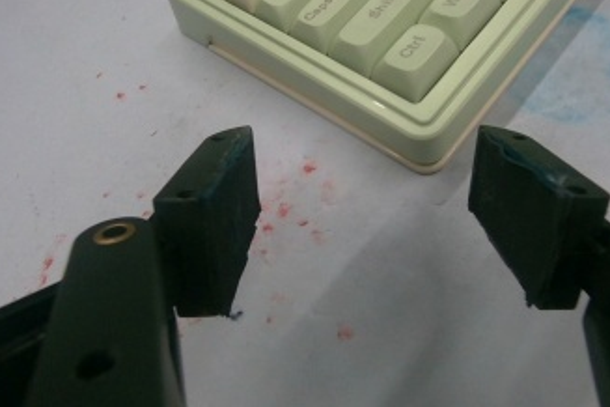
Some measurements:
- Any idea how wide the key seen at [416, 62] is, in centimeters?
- approx. 1.6 centimeters
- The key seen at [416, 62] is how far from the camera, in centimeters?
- approx. 11.8 centimeters
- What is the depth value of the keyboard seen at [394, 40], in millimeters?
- approx. 128 millimeters
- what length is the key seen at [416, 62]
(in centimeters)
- approx. 2.2 centimeters
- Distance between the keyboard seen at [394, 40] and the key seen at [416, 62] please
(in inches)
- approx. 0.6 inches
